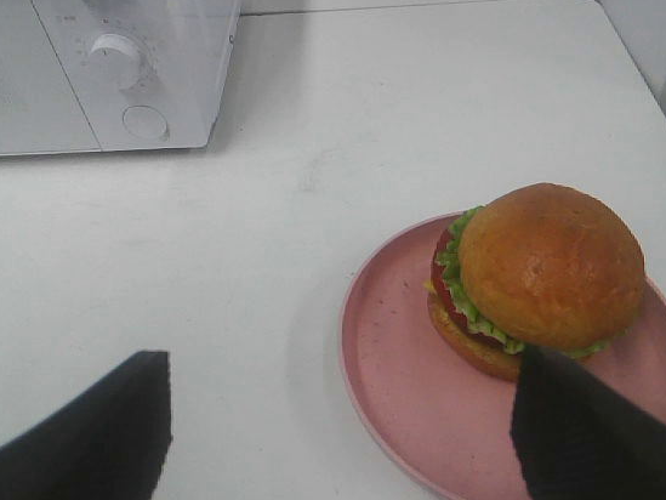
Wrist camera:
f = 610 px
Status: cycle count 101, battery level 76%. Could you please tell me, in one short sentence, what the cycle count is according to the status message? The cycle count is 101.
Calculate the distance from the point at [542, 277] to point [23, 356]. 0.342 m
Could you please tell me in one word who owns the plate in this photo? Unknown
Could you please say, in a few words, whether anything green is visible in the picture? Yes, something green is visible.
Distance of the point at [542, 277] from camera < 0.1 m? no
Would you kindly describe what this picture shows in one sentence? A burger with lettuce in a bun sits on a round pink plate on a white surface, with part of a grey object with round knobs at the upper left and dark gripper fingers at the bottom.
